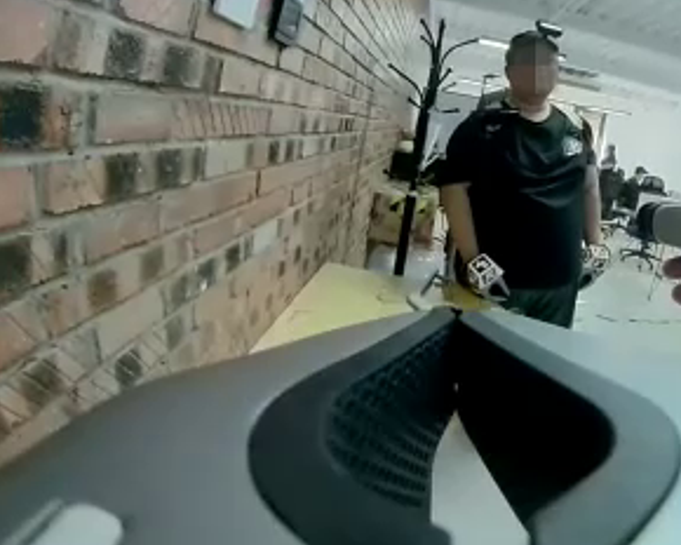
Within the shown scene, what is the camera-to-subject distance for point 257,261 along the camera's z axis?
0.769 meters

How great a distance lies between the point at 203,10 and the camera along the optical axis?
1.170 feet

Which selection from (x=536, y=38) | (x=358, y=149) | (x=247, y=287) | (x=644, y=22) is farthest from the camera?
(x=644, y=22)

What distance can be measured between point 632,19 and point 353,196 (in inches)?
142.71

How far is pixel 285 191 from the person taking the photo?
80.9 centimetres

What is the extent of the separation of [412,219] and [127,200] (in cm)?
124.8

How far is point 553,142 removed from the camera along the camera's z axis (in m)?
0.963

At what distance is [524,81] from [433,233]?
1270 millimetres

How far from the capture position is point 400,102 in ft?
7.275

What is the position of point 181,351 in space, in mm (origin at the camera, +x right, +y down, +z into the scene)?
(-242, 127, 579)

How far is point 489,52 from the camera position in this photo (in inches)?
126.83

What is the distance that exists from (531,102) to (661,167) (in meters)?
3.921

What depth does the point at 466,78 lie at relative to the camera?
3.257 metres

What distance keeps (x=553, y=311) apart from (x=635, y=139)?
3.676 meters

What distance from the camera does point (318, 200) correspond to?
1078mm

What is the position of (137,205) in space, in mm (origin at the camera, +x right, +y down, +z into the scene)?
(-233, -62, 401)

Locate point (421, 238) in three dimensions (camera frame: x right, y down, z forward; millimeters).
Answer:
(487, -195, 2160)

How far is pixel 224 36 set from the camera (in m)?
0.416

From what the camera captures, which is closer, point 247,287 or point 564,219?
point 247,287

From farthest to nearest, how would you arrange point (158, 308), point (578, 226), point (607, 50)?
point (607, 50) > point (578, 226) > point (158, 308)

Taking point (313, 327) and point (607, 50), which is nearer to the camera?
point (313, 327)

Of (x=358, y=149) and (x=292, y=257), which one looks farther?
(x=358, y=149)

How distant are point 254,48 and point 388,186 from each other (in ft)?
6.470
